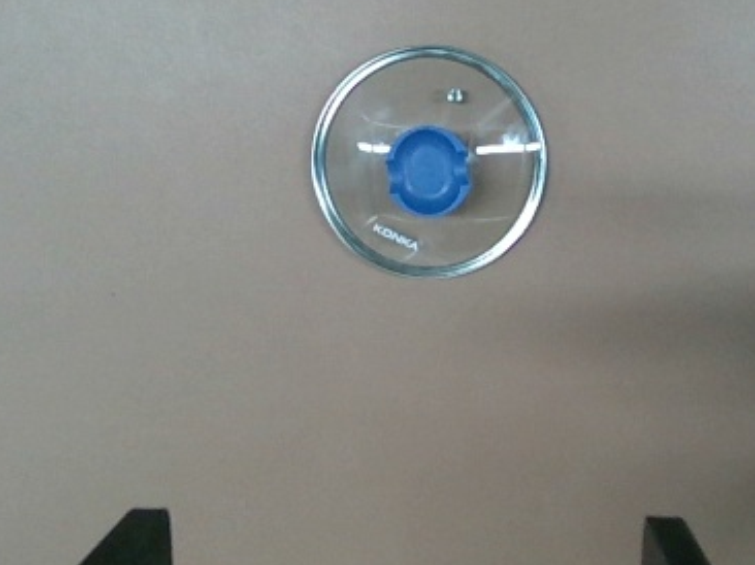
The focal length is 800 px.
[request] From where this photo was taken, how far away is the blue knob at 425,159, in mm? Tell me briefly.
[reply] Approximately 545 mm.
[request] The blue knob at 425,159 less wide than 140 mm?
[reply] yes
